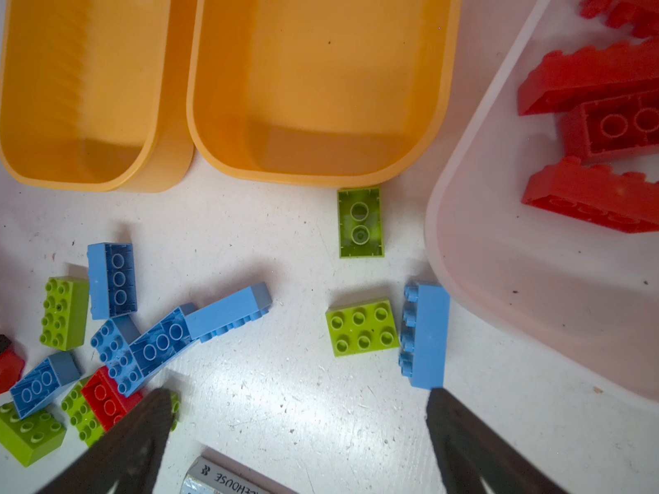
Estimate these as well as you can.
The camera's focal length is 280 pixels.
Between the green brick seen at [32, 436] and the red lego seen at [592, 74], the object the gripper's fingertips would have to travel farther to reach is the green brick.
In image terms, the vertical direction the yellow tub seen at [320, 83] must move to reach the white container seen at [600, 292] is down.
To reach the white container seen at [600, 292], the yellow tub seen at [320, 83] would have to move horizontally in the image, toward the right.
the green brick seen at [32, 436] is the destination; in depth from the camera, the white container seen at [600, 292] goes farther
